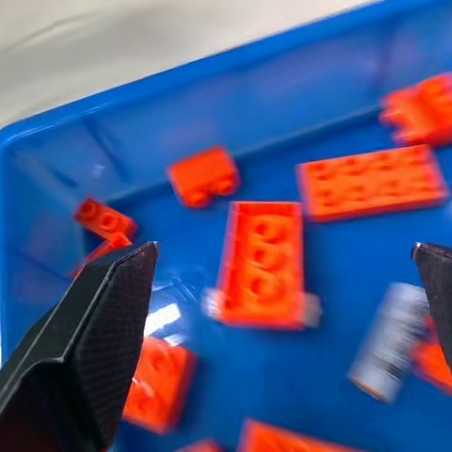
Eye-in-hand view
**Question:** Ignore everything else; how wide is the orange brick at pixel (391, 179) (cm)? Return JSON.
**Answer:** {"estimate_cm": 3.0}

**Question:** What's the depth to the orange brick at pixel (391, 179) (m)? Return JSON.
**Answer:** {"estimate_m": 0.177}

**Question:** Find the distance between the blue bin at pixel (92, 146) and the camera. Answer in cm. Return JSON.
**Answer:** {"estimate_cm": 17.5}

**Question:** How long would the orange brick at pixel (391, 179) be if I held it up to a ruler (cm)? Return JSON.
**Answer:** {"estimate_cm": 7.1}

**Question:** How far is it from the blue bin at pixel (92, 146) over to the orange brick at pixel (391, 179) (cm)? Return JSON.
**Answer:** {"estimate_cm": 14.3}

